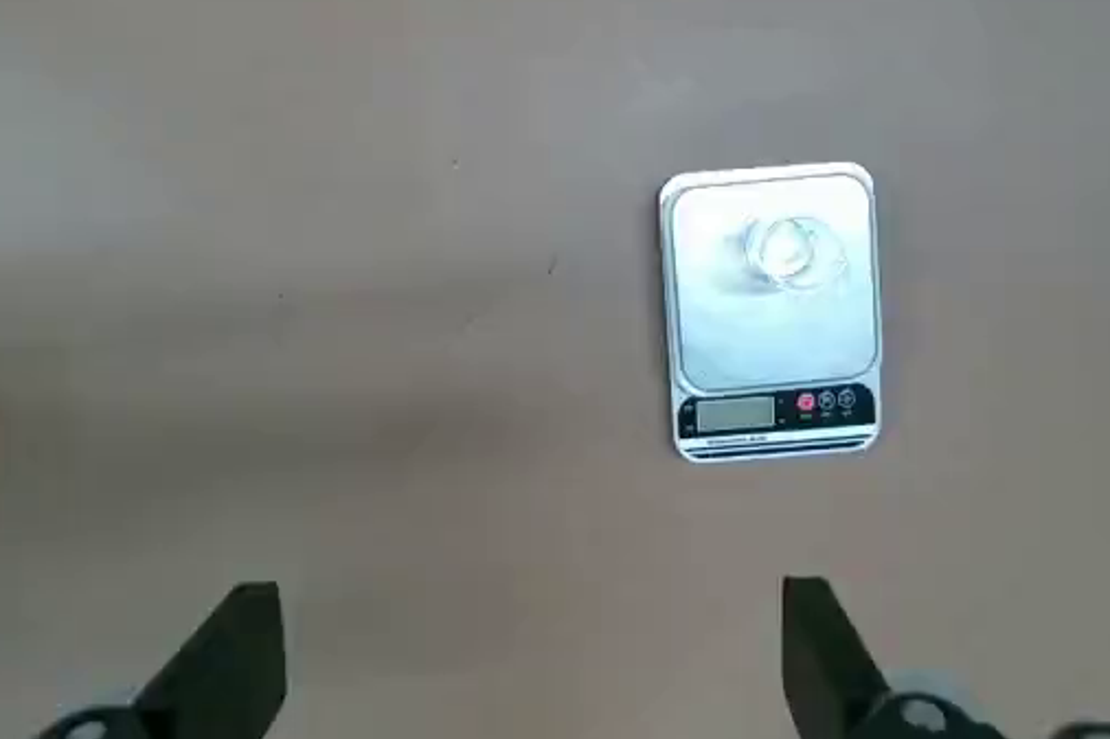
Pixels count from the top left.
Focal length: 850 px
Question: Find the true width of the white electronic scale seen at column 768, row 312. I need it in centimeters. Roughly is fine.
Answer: 15 centimetres

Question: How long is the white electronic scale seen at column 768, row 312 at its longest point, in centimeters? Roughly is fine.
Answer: 21 centimetres

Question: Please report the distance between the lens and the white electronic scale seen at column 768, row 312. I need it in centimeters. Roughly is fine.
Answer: 58 centimetres

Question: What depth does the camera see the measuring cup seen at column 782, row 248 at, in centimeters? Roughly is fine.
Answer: 57 centimetres

